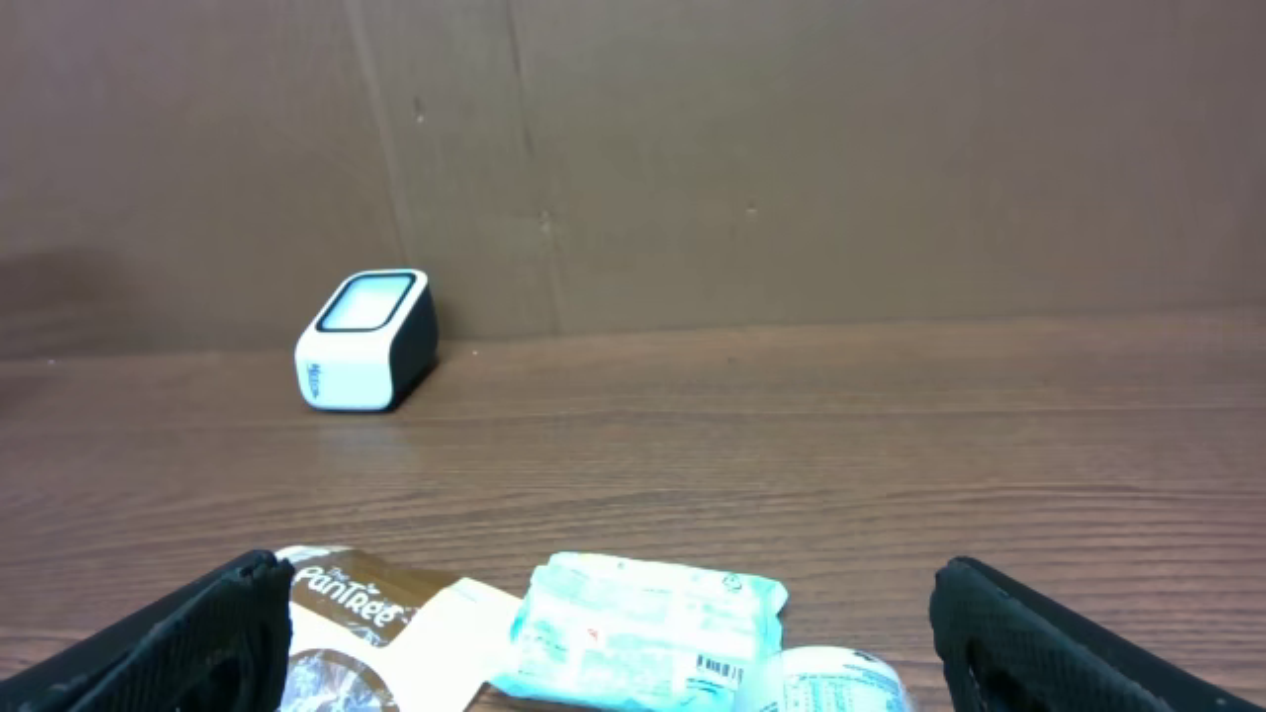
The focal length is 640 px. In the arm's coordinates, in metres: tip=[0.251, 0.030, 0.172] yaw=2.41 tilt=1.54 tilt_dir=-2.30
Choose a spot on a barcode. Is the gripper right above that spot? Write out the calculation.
Barcode: pixel (705, 663)
Going straight down, the gripper lands: below the image
Error right in the image ≈ 0.015 m
Error up in the image ≈ 0.112 m
Image right, in the arm's axes = (cos(yaw), sin(yaw)) = (cos(2.41), sin(2.41)) = (-0.744, 0.668)
Image up, in the arm's axes = (-sin(yaw), cos(yaw)) = (-0.668, -0.744)
Move = error right × image right + error up × image up = 0.015 × (-0.744, 0.668) + 0.112 × (-0.668, -0.744) = (-0.086, -0.073) m
Goal = tip + move = (0.251, 0.030) + (-0.086, -0.073) = (0.165, -0.043) m
Length of the move = √((-0.086)² + (-0.073)²) = 0.113 m
Lined up (within 0.02 m)? 0.113 ≥ 0.02, so no
